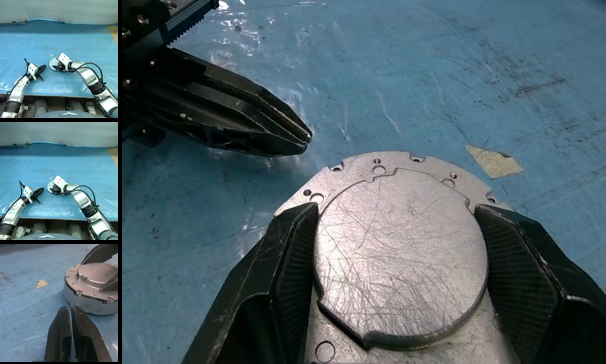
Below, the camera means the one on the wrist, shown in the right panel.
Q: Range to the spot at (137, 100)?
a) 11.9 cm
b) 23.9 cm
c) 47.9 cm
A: a)
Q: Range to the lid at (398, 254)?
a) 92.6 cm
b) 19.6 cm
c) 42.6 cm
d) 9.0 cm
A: d)
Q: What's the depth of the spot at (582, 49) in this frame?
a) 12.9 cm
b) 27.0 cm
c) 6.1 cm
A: b)
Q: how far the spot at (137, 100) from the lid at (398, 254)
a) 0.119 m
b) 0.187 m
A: a)
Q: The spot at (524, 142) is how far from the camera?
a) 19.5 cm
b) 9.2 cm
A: a)
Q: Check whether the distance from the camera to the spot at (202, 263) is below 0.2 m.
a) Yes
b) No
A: a)
